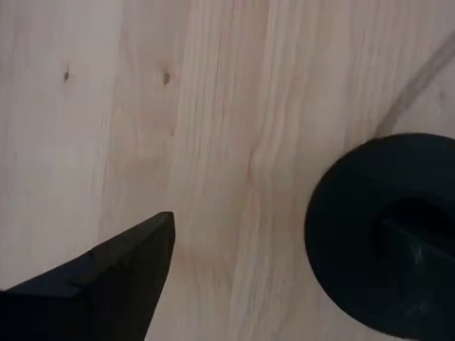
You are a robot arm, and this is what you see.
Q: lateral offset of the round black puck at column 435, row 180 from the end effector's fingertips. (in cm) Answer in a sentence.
Centering the tool tip on the round black puck at column 435, row 180 calls for a sideways translation of 5.9 centimetres right.

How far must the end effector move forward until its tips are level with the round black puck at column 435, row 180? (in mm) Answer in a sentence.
For the fingertips to be even with the round black puck at column 435, row 180, the arm must advance 8 millimetres.

